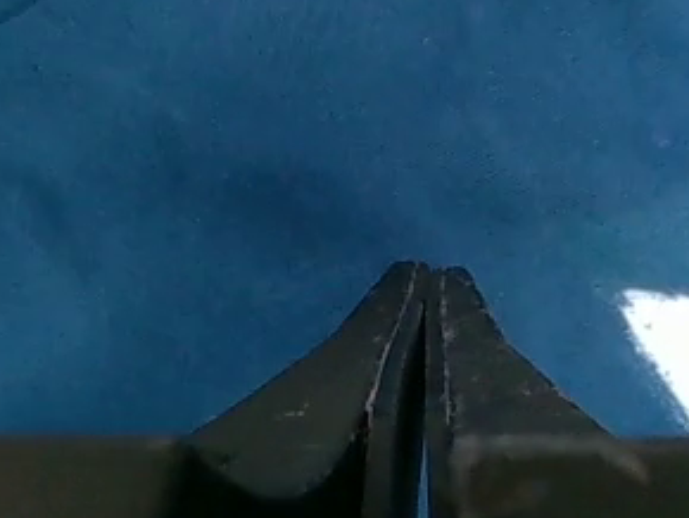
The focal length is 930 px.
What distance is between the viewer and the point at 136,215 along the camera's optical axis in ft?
0.508

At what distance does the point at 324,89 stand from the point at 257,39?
12 millimetres

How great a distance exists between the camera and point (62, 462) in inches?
1.40

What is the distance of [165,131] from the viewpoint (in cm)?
14.8

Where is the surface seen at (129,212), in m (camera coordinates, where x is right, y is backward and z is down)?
(-0.034, -0.155, -0.008)

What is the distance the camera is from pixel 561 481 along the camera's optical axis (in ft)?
0.107

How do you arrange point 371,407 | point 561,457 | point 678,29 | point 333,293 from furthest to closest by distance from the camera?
1. point 333,293
2. point 678,29
3. point 371,407
4. point 561,457

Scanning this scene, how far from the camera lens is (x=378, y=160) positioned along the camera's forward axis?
148 mm

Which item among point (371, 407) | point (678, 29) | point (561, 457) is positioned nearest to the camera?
point (561, 457)

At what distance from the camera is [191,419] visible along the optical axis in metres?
0.171

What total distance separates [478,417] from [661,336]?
0.085 m

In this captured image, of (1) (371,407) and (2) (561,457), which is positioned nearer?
(2) (561,457)

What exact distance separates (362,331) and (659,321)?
0.226ft

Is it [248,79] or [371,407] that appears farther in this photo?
[248,79]

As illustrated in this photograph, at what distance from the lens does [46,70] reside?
0.146 meters

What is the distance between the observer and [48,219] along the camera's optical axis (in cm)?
15.7

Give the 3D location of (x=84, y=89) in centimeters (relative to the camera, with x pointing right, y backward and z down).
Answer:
(-4.0, -14.7, -2.6)

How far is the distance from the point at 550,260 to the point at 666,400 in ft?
0.116

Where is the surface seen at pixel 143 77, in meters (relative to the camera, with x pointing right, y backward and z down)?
(-0.030, -0.145, -0.028)

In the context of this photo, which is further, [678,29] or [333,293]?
[333,293]

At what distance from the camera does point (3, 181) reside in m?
0.156

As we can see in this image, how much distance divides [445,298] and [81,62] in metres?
0.067
